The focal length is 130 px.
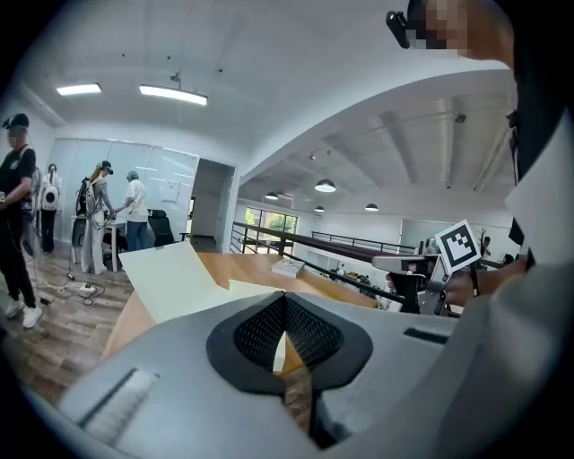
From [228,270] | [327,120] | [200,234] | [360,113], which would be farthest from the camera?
[200,234]

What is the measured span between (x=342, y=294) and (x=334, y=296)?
57 mm

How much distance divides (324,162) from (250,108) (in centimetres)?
288.0

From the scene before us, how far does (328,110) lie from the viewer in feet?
3.484

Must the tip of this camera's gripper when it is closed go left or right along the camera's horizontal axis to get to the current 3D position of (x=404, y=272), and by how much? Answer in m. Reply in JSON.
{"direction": "right", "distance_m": 0.214}

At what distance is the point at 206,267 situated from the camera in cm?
71.1

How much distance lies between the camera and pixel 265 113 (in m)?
2.424

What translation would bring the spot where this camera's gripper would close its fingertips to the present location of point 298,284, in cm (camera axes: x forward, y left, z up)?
(58.5, -6.7, -27.2)

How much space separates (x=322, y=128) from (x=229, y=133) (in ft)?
8.638

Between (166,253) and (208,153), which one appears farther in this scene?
(208,153)

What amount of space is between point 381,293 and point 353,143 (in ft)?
12.569

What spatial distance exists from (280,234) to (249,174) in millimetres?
1942

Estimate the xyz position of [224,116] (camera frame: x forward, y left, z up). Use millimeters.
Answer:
(2590, 1445, 2628)

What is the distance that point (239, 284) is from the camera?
1.715 ft

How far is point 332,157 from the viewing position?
12.664 feet

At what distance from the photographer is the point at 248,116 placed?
8.629ft

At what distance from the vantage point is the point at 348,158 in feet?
12.546

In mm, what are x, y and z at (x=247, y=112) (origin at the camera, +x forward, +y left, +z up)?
(2478, 845, 2564)

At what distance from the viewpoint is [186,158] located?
236.5 cm

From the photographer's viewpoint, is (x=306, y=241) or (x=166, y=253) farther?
(x=306, y=241)

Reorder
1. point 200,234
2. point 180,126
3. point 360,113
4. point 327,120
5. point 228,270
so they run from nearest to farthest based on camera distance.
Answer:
point 228,270 < point 360,113 < point 327,120 < point 180,126 < point 200,234

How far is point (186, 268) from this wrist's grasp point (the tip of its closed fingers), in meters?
0.498

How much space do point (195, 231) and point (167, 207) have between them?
3197 millimetres

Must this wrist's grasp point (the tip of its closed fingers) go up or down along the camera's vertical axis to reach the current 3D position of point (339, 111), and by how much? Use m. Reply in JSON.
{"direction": "up", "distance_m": 1.074}

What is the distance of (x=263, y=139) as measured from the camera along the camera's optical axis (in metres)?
2.465

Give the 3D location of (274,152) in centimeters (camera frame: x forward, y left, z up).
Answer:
(187.8, 14.1, 108.6)

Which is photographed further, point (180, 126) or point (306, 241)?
point (180, 126)
